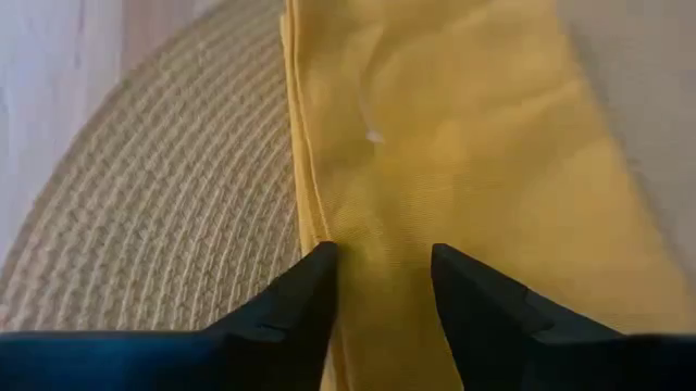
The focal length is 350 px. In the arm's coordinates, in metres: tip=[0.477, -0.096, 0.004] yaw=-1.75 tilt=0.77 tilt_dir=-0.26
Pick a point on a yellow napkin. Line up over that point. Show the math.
Yellow napkin: pixel (455, 150)
Where the gripper would land: (382, 261)
Gap right in the picture ≈ 0.028 m
Gap up in the picture ≈ 0.042 m
Picture right, in the arm's axes = (cos(yaw), sin(yaw)) = (cos(-1.75), sin(-1.75)) = (-0.178, -0.984)
Picture up, in the arm's axes = (-sin(yaw), cos(yaw)) = (0.984, -0.178)
Move = gap right × picture right + gap up × picture up = 0.028 × (-0.178, -0.984) + 0.042 × (0.984, -0.178) = (0.036, -0.035) m
Target = tip + move = (0.477, -0.096) + (0.036, -0.035) = (0.513, -0.131) m
Length of the move = √(0.036² + (-0.035)²) = 0.050 m
Lined up before the move (within 0.02 m)? 0.050 ≥ 0.02, so no
